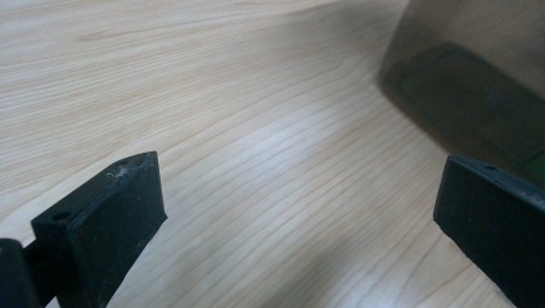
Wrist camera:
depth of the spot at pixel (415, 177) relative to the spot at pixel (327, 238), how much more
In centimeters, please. approx. 2.7 cm
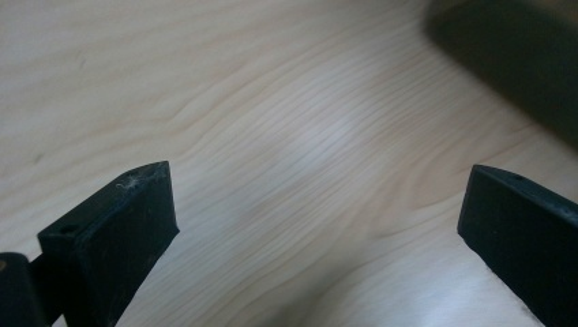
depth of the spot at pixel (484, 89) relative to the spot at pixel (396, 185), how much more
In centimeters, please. approx. 4.0 cm
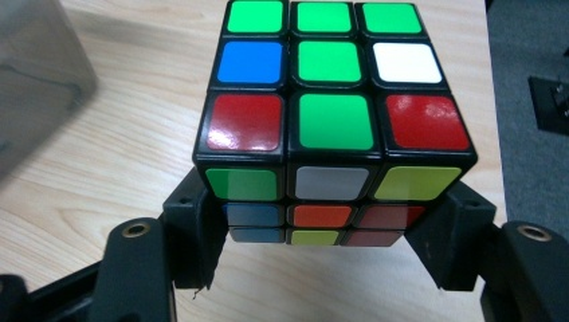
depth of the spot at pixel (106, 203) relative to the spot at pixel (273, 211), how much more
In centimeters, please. approx. 9.3 cm
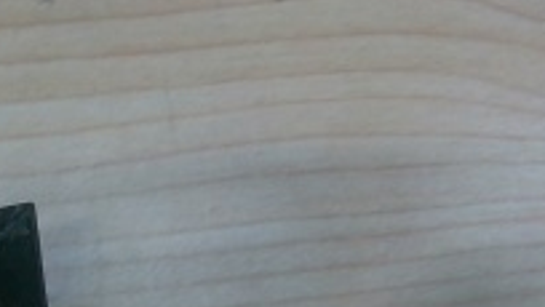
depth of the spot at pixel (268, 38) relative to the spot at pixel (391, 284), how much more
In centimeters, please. approx. 3.0 cm
